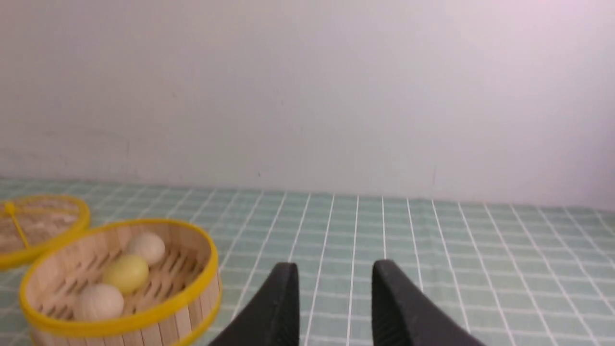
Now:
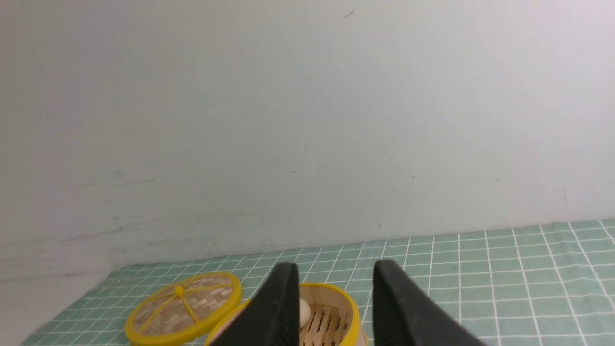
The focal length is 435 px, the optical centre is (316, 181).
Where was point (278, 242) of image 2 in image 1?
[144, 175]
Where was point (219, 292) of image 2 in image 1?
[61, 218]
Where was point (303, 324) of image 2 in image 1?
[154, 262]
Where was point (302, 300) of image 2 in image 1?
[157, 236]
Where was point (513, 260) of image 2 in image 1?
[377, 226]
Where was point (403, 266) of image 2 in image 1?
[274, 218]
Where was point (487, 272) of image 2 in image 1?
[352, 235]
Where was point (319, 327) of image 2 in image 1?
[172, 268]
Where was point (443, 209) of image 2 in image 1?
[324, 169]
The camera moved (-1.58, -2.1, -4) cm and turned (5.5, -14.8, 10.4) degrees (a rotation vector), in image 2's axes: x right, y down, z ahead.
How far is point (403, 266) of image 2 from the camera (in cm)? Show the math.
Same point in image 1: (274, 218)
Lens distortion: small
Without the rotation = (274, 218) rotated by (-5.5, 14.8, -10.4) degrees = (398, 258)
Parallax in y = 258 − 266 = -8 px, too small to triangulate
Estimated depth ≈ 79.3 cm
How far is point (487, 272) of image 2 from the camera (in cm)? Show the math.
Same point in image 1: (352, 235)
Lens distortion: small
Without the rotation = (352, 235) rotated by (-5.5, 14.8, -10.4) degrees = (486, 264)
Parallax in y = 264 − 272 = -8 px, too small to triangulate
Estimated depth ≈ 70.8 cm
